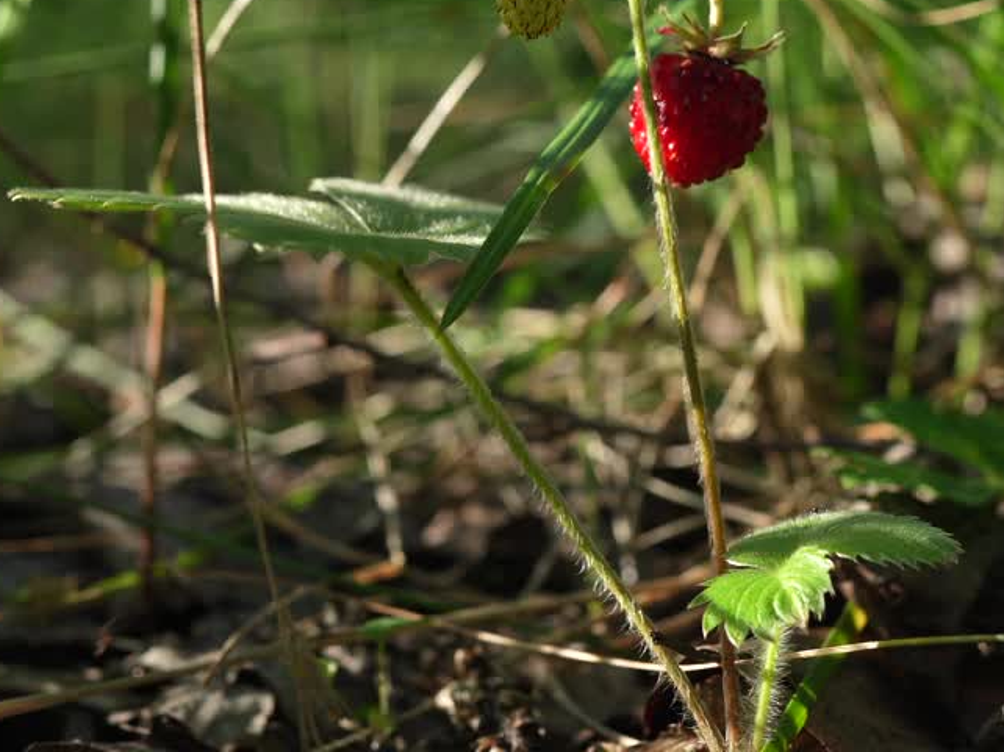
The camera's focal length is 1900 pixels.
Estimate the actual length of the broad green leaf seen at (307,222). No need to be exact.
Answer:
2 inches.
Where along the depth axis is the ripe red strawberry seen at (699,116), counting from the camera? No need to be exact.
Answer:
8 inches.
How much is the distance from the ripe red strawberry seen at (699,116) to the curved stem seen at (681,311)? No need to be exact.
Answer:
1 inch.
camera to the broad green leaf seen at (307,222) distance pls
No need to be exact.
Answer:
7 inches.
